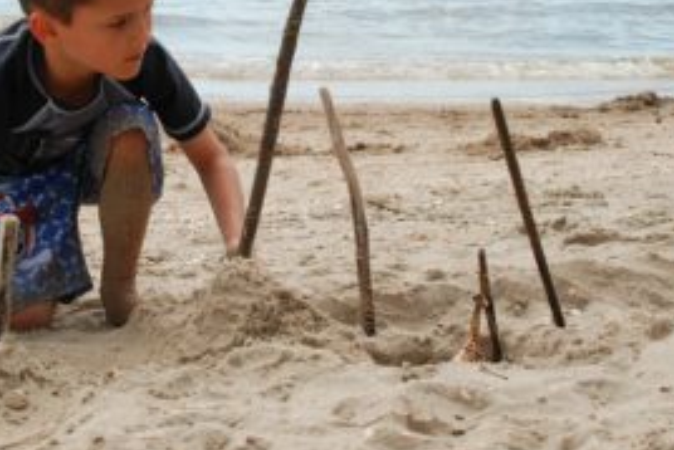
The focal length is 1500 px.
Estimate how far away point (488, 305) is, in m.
3.297
